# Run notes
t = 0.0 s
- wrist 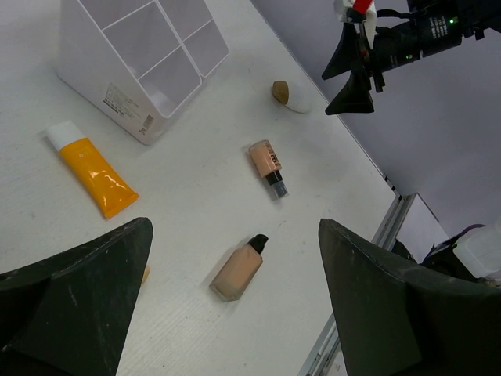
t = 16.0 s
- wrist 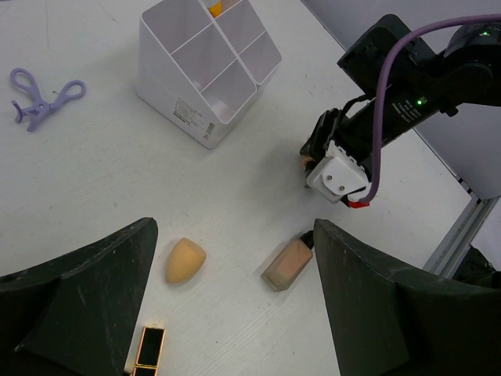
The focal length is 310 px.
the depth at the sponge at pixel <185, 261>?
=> ~35.2 cm
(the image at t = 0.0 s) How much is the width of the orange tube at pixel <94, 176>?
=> ~3.5 cm
